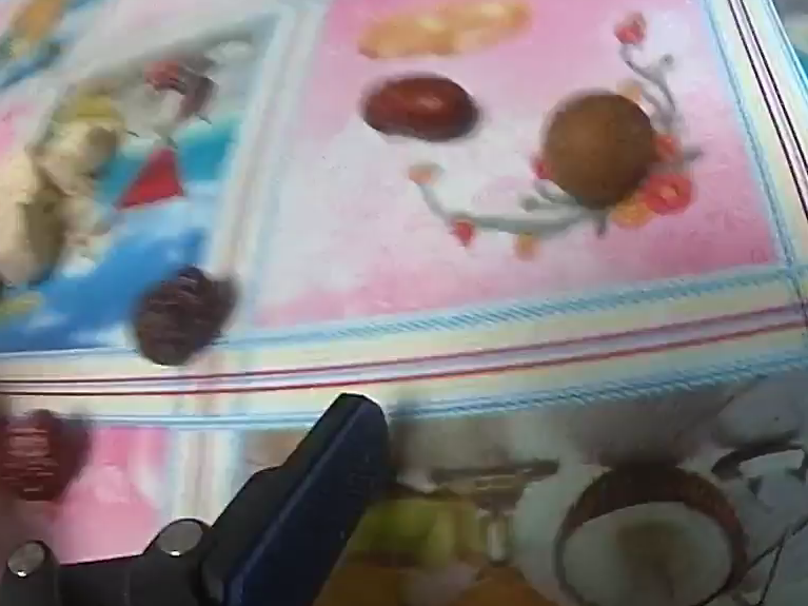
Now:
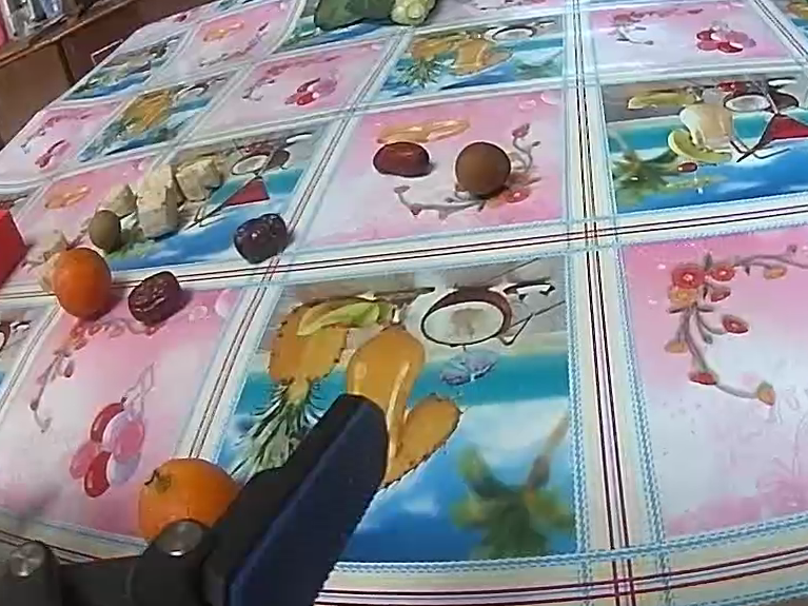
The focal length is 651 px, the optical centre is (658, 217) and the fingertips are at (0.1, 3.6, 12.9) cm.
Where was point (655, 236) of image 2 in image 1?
out of view
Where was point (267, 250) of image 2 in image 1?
[193, 337]
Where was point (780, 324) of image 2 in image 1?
out of view
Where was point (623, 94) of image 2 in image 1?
out of view
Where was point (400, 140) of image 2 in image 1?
[417, 67]
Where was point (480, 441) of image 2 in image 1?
out of view
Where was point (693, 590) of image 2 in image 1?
out of view
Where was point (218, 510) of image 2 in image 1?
out of view
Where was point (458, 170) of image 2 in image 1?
[552, 147]
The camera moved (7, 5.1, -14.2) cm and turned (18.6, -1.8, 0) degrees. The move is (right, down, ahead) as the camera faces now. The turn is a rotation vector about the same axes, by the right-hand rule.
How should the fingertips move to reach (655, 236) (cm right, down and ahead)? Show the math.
Match in image 1: out of view, so can't triangulate
Depth by eye ≈ 25.4 cm
Right of the camera = (x − centre x) × depth ÷ focal length = (655 − 658) × 25.4 ÷ 651 = -0.1 cm
Down from the camera = (y − centre y) × depth ÷ focal length = (236 − 217) × 25.4 ÷ 651 = 0.7 cm
Offset = (right, down, depth) − fingertips = (-0.1, 0.7, 25.4) − (0.1, 3.6, 12.9) = (-0.2, -2.9, 12.5) cm
If I closed now, would that point be between the fingertips? no
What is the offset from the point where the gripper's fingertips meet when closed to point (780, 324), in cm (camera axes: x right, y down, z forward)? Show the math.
Match in image 1: out of view, so can't triangulate
Depth by eye ≈ 21.2 cm
Right of the camera = (x − centre x) × depth ÷ focal length = (780 − 658) × 21.2 ÷ 651 = 4.0 cm
Down from the camera = (y − centre y) × depth ÷ focal length = (324 − 217) × 21.2 ÷ 651 = 3.5 cm
Offset = (right, down, depth) − fingertips = (4.0, 3.5, 21.2) − (0.1, 3.6, 12.9) = (3.9, -0.1, 8.3) cm
If I closed now, would that point be between the fingertips? no
